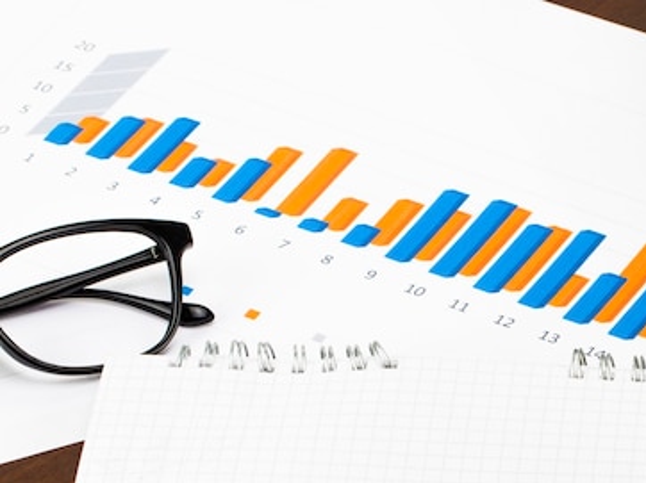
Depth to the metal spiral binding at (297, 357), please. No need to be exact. 0.65 metres
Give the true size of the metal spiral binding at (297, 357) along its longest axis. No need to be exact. 0.06 metres
